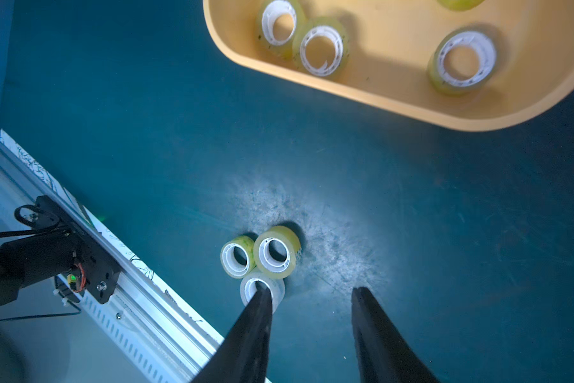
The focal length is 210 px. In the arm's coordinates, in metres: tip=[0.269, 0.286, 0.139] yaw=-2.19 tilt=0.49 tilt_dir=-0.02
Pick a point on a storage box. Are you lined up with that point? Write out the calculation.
Storage box: pixel (391, 49)
Spot straight below the gripper: (343, 232)
Offset right in the image: about 0.040 m
Offset up in the image: about 0.155 m
Image right, in the arm's axes = (cos(yaw), sin(yaw)) = (cos(-2.19), sin(-2.19)) = (-0.580, -0.814)
Image up, in the arm's axes = (-sin(yaw), cos(yaw)) = (0.814, -0.580)
Move = offset right * image right + offset up * image up = 0.040 * (-0.580, -0.814) + 0.155 * (0.814, -0.580) = (0.103, -0.122) m
Goal = tip + move = (0.269, 0.286) + (0.103, -0.122) = (0.372, 0.164) m
Distance to move = sqrt(0.103^2 + (-0.122)^2) = 0.160 m
Lined up (within 0.02 m)? 0.160 >= 0.02, so no
